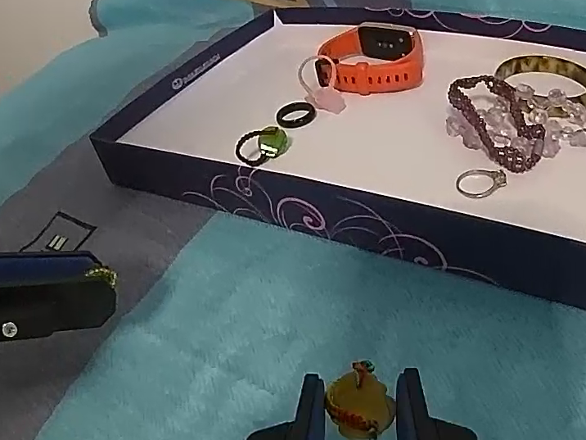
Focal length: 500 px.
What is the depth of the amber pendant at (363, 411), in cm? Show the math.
True size ≈ 1.8 cm
Endpoints: (341, 376), (379, 436)
Apparent size = √((379 - 341)² + (436 - 376)²) = 71 px
Depth = focal length · true size / apparent size = 500 · 1.8 / 71 = 12.7 cm
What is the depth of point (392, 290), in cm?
18.3
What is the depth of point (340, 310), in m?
0.18
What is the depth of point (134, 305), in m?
0.20
